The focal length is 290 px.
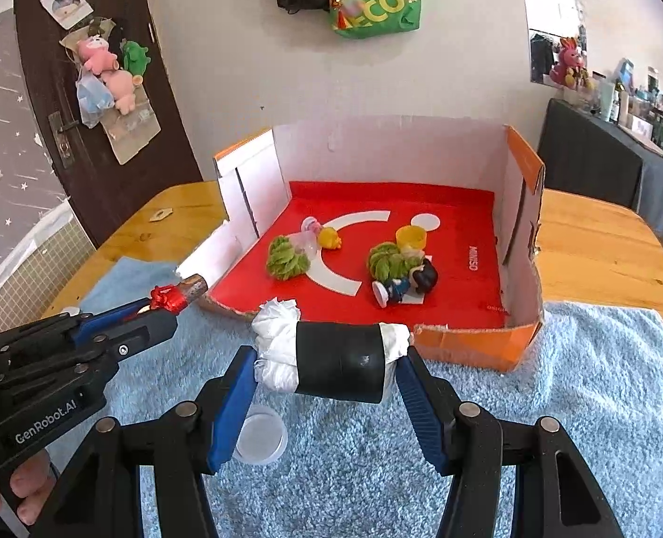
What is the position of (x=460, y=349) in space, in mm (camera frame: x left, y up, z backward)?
(-75, -46, -153)

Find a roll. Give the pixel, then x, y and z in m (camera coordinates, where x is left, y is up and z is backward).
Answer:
[340,361], at (-0.003, -0.035, -0.105)

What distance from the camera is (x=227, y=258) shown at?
11.54 inches

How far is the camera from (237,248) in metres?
0.307

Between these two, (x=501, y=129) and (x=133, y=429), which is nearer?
(x=133, y=429)

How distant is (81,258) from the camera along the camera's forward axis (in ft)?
2.814

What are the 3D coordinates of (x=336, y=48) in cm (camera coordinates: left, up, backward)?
(-2.6, 92.3, -96.3)

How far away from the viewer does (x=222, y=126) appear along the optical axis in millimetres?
1355

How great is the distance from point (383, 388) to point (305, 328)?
0.130 ft

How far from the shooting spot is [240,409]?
0.088 metres

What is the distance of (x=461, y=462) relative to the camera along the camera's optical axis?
5.6 centimetres

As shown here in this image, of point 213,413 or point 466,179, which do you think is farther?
point 466,179

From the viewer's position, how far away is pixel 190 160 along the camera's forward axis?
1.503 m

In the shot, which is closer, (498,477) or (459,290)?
(498,477)

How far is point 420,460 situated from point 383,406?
0.141 ft

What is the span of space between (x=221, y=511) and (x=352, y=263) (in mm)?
232

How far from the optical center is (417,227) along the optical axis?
279 mm

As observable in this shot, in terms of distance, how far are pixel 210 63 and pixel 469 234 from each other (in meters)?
1.491
